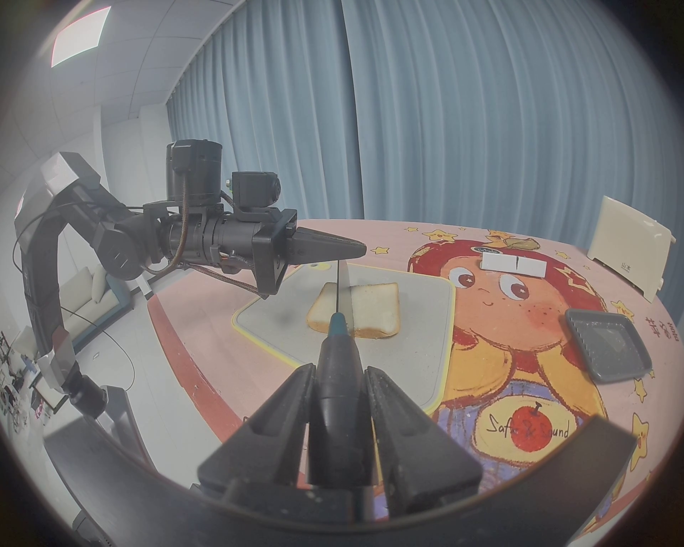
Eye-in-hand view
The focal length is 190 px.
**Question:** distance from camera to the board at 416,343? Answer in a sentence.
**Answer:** In this image, the depth of the board at 416,343 is roughly 0.166 m.

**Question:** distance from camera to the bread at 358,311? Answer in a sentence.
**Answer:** In this image, the depth of the bread at 358,311 is roughly 0.199 m.

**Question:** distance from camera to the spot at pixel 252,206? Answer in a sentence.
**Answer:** In this image, the depth of the spot at pixel 252,206 is roughly 0.147 m.

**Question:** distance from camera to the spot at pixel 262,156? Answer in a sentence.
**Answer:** In this image, the depth of the spot at pixel 262,156 is roughly 1.274 m.

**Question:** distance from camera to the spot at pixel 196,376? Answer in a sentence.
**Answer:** In this image, the depth of the spot at pixel 196,376 is roughly 0.152 m.

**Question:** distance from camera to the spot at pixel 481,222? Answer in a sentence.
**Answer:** In this image, the depth of the spot at pixel 481,222 is roughly 0.793 m.

